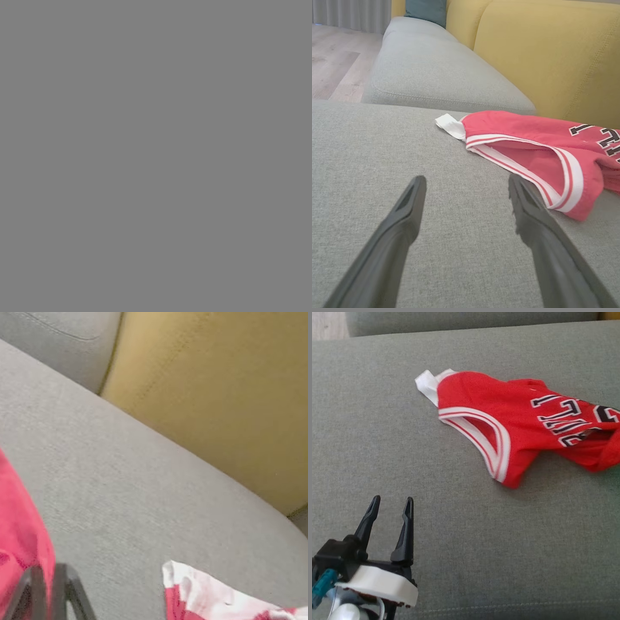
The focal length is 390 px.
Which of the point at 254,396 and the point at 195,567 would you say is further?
the point at 254,396

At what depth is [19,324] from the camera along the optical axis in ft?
1.60

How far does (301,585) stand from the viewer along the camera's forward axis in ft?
1.30

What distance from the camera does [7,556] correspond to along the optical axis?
0.317 ft

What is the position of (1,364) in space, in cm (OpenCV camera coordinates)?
(-12.3, -8.5, 32.3)

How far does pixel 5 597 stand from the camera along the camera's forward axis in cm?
9.0

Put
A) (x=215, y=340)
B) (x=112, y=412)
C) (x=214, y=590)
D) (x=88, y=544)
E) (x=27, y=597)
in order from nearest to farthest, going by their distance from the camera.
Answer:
(x=27, y=597) → (x=88, y=544) → (x=214, y=590) → (x=112, y=412) → (x=215, y=340)

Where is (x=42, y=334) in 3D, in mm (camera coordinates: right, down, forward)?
(-136, -162, 504)

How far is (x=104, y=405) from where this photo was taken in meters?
0.39

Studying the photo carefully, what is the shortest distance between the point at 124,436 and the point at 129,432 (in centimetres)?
1.4

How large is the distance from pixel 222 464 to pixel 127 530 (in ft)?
0.96

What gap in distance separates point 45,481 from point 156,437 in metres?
0.18

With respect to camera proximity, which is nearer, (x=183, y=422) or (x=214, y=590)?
(x=214, y=590)

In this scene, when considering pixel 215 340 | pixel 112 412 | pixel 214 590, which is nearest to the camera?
pixel 214 590

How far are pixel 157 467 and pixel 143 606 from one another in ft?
0.49

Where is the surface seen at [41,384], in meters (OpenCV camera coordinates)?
(-0.095, -0.071, 0.342)

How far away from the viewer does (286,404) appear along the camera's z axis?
499 millimetres

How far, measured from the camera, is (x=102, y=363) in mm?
581

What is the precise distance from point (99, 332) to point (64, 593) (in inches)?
21.26

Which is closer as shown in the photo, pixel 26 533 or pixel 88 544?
pixel 26 533

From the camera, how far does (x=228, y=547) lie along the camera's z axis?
1.144 feet

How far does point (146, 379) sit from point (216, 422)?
96mm

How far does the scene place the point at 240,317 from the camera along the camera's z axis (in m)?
0.45
